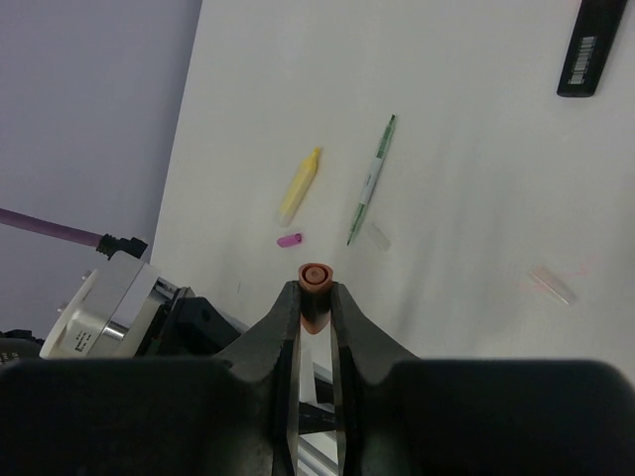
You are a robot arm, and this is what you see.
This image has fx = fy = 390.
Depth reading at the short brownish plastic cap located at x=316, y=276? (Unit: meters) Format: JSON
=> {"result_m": 0.136}
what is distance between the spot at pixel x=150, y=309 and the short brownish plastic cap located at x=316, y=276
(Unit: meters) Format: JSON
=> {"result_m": 0.132}
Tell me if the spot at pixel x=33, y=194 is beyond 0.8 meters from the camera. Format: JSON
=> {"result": false}
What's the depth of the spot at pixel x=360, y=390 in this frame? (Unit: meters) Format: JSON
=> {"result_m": 0.043}
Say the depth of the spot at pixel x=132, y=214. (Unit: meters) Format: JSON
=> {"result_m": 0.714}
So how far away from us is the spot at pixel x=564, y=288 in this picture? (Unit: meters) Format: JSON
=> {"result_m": 0.274}
